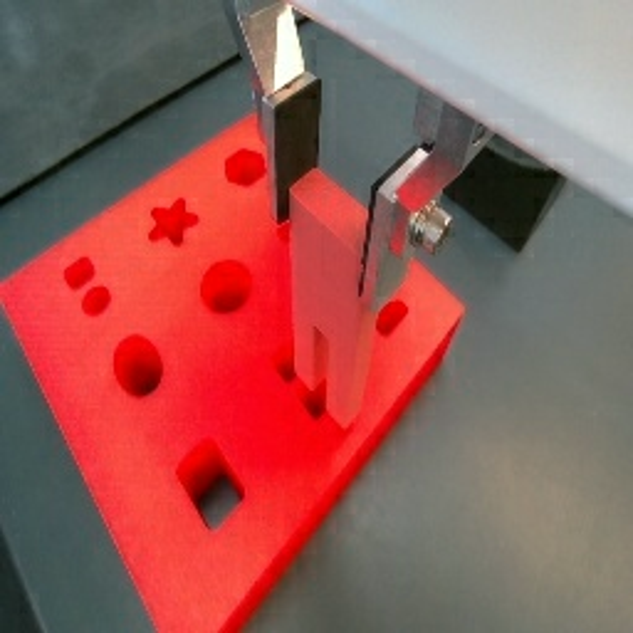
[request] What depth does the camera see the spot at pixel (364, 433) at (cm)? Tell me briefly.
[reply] The camera is 22.4 cm from the spot at pixel (364, 433).
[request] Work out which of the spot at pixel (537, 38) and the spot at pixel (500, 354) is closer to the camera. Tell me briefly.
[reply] It's the spot at pixel (537, 38).
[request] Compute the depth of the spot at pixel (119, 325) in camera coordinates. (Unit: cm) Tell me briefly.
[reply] Its depth is about 25.1 cm.
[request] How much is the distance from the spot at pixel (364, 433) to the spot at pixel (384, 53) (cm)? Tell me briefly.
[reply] Looks like 17.4 cm.
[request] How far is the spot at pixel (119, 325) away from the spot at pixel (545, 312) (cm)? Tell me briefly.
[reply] Close to 33.3 cm.
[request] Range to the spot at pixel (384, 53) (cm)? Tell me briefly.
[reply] I'd say 7.5 cm.
